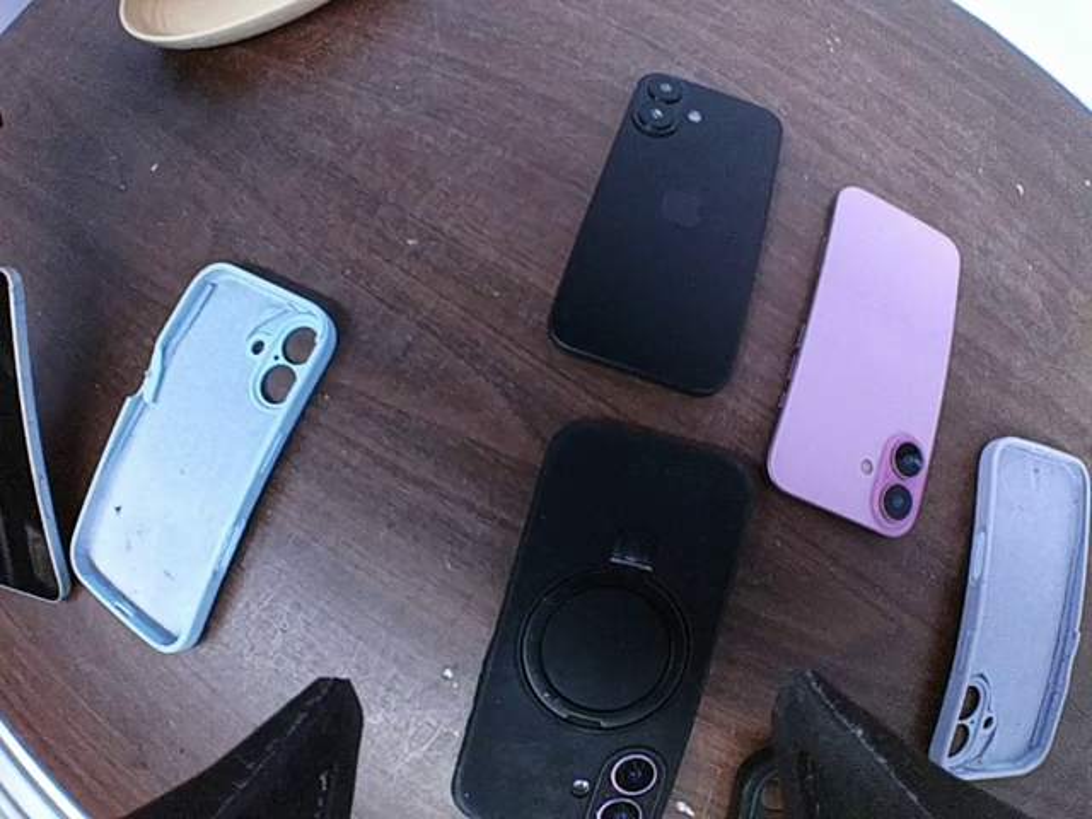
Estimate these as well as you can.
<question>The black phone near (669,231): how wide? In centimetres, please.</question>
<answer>7.2 cm</answer>
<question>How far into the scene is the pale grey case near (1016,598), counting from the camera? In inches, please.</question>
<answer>7.4 in</answer>
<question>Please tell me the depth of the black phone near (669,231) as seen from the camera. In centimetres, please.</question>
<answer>22.0 cm</answer>
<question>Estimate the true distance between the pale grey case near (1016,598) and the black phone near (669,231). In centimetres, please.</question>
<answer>22.2 cm</answer>
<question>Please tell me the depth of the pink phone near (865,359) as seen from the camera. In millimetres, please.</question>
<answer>210 mm</answer>
